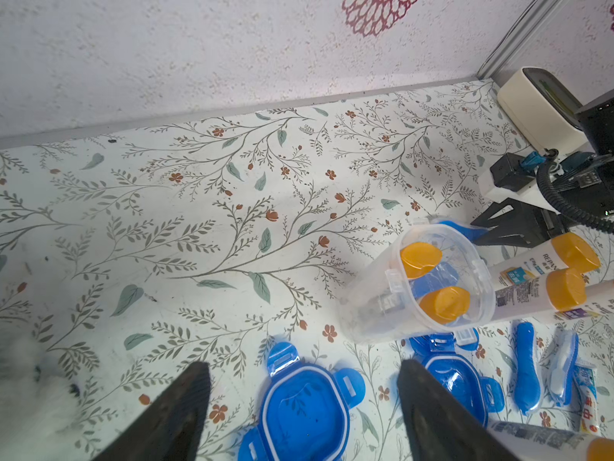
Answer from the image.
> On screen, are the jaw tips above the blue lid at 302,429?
Yes.
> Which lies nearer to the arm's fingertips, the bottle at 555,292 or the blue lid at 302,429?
The blue lid is nearer.
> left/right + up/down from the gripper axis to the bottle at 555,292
The gripper should go 9.5 inches right and 3.1 inches down.
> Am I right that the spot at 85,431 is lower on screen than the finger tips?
Yes.
